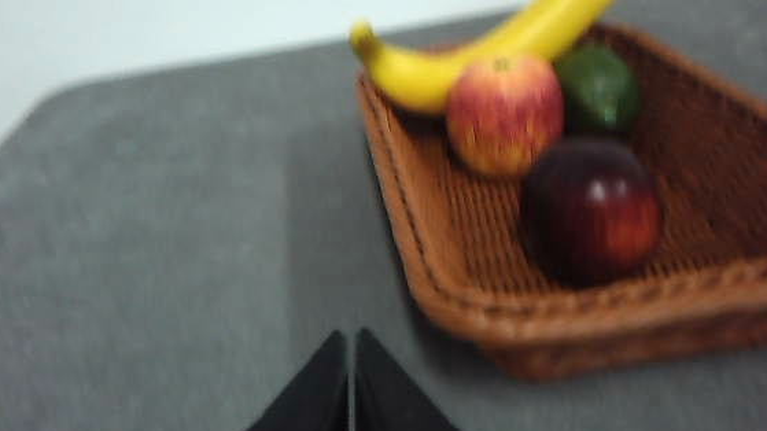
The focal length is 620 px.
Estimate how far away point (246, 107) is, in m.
0.571
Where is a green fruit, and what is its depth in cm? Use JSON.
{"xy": [598, 87], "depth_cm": 37.2}
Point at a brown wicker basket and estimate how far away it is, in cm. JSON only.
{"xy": [705, 294], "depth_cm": 20.6}
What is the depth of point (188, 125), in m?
0.553
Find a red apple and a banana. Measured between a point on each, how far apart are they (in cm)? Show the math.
Red apple: at (504, 111), depth ~ 34.7 cm
Banana: at (416, 80), depth ~ 39.8 cm
Offset across the image ~ 5.1 cm
Depth offset = 39.8 - 34.7 = 5.1 cm
Straight-line distance = sqrt(offset across the image**2 + depth offset**2) = sqrt(5.1**2 + 5.1**2) = 7.2 cm
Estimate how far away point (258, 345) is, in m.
0.304
